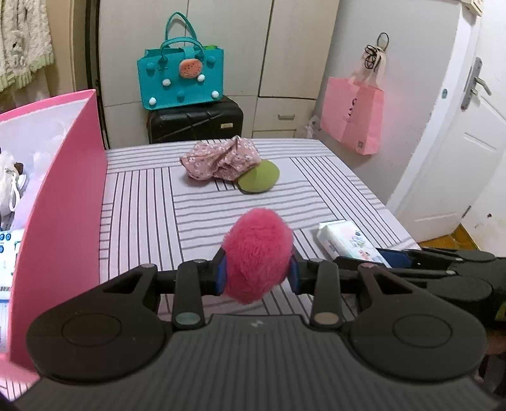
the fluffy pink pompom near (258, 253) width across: 3.8 cm
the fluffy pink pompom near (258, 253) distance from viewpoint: 12.9 cm
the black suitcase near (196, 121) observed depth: 79.0 cm
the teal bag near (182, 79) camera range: 71.5 cm
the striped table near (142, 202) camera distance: 24.7 cm
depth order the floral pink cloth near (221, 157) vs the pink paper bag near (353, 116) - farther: The pink paper bag
